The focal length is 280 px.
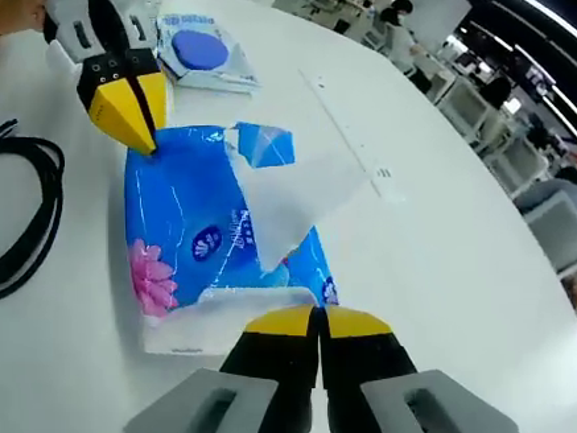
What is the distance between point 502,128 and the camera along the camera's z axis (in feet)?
7.131

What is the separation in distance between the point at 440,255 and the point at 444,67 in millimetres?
3798

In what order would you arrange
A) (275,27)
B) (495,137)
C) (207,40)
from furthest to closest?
(495,137) > (275,27) > (207,40)

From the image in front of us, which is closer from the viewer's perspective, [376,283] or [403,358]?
[403,358]

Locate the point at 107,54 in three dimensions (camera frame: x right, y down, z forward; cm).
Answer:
(-11.2, -9.0, 12.0)

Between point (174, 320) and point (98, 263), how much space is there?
60 mm

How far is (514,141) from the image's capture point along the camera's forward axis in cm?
214.5

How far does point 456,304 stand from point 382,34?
11.294 feet

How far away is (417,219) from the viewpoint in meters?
0.331

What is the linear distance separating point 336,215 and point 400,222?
0.095 metres

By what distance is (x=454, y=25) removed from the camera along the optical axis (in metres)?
3.656

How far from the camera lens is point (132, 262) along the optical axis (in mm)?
127

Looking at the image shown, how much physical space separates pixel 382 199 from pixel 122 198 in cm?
27.2

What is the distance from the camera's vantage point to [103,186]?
0.174 m

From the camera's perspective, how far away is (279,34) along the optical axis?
1.782 feet

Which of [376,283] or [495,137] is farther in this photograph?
[495,137]

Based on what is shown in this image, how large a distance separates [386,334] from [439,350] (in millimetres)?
191

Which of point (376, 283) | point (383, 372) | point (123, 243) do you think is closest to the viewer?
point (383, 372)

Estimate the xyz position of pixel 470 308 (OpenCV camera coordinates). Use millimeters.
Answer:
(213, 118, 273)

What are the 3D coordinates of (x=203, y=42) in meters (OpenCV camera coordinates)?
(-0.127, -0.241, 0.330)

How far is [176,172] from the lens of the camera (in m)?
0.143

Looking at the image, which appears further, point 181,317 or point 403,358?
point 181,317

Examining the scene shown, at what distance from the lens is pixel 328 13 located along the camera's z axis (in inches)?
150.40
